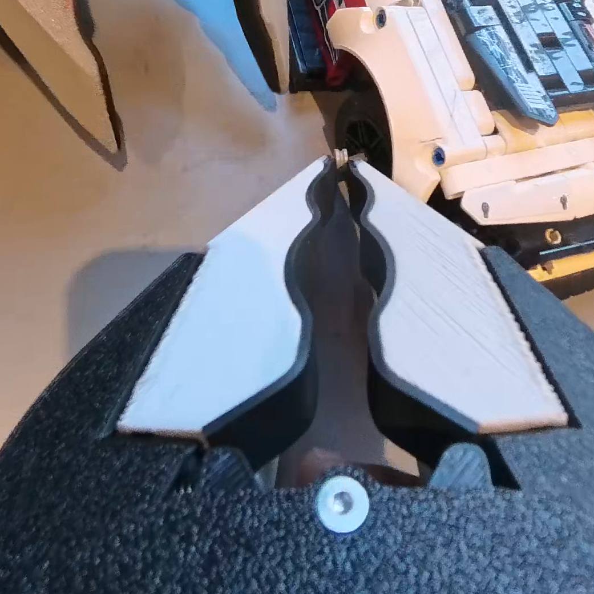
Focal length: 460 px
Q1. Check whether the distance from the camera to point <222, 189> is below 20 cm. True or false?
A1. True

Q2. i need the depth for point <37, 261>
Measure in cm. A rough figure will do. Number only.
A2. 15

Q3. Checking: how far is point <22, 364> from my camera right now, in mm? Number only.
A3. 145

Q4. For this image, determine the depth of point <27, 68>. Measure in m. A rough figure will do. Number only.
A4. 0.16

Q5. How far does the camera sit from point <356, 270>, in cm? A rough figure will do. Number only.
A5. 17

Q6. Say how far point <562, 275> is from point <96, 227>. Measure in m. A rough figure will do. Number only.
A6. 0.15

